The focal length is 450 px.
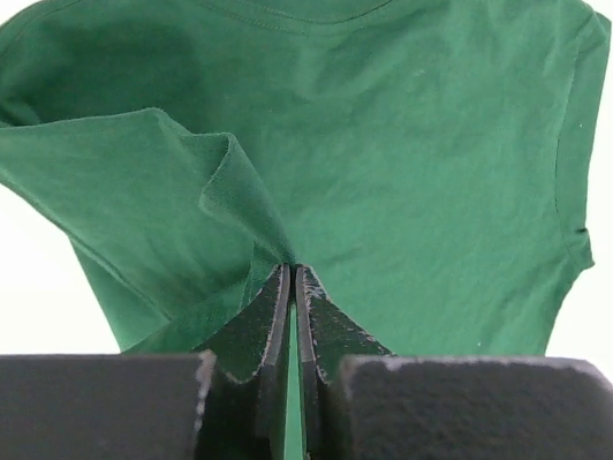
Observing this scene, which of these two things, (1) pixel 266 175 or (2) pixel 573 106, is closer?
(1) pixel 266 175

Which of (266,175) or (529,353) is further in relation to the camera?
(529,353)

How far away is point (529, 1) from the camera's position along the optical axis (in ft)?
1.001

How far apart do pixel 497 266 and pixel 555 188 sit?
3.22 inches

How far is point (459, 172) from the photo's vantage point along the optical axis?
341mm

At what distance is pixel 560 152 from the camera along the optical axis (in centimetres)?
37.3

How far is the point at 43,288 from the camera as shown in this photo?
25.4 cm

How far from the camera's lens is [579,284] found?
1.560 feet

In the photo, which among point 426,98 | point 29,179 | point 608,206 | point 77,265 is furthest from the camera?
point 608,206

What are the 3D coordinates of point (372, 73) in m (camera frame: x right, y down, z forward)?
(0.040, -0.097, 0.279)

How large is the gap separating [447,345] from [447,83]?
23.3 cm

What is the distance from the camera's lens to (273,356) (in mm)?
78

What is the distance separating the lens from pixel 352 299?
347 millimetres

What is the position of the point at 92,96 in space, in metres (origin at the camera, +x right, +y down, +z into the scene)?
(-0.109, -0.068, 0.224)

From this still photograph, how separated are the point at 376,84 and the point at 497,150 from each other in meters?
0.124

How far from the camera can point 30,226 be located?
240 mm

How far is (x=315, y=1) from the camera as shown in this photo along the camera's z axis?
0.249 metres

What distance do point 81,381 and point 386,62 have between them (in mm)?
279

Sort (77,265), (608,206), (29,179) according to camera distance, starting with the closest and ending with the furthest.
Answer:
(29,179) < (77,265) < (608,206)

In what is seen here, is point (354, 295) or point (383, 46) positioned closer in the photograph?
point (383, 46)

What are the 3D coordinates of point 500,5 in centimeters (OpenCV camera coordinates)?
(12.8, -14.8, 29.6)

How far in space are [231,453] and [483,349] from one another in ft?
1.447

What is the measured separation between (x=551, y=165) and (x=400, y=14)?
0.195 m
